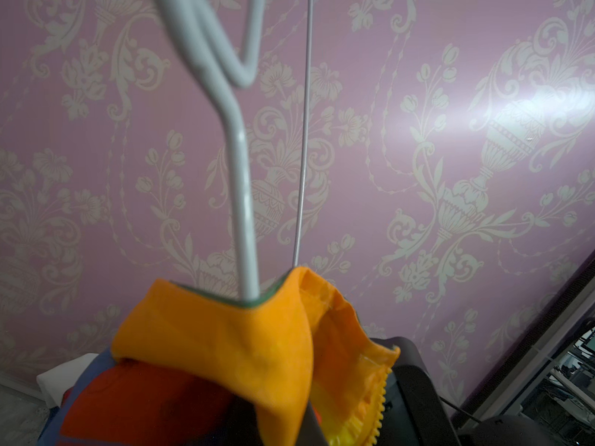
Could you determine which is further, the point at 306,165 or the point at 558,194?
the point at 558,194

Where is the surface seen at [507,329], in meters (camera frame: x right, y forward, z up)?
(0.370, 0.488, -0.176)

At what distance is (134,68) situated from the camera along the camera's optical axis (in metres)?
0.303

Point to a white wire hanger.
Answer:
(242, 193)

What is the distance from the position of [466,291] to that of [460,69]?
0.326 meters

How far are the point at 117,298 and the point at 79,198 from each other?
154 millimetres

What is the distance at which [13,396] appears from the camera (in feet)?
1.073

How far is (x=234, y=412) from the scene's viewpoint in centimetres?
7.1

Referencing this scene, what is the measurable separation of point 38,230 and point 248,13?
41.1 centimetres

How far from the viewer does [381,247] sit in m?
0.417

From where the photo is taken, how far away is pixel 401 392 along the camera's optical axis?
0.101 meters

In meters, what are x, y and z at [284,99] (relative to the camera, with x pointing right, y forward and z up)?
(-0.019, 0.341, 0.159)

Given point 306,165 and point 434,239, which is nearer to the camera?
point 306,165

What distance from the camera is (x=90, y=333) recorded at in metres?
0.381

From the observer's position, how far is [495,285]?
461 millimetres

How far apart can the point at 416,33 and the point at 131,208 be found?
0.453 metres

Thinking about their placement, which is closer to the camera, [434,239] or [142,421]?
[142,421]

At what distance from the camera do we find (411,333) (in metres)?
0.466
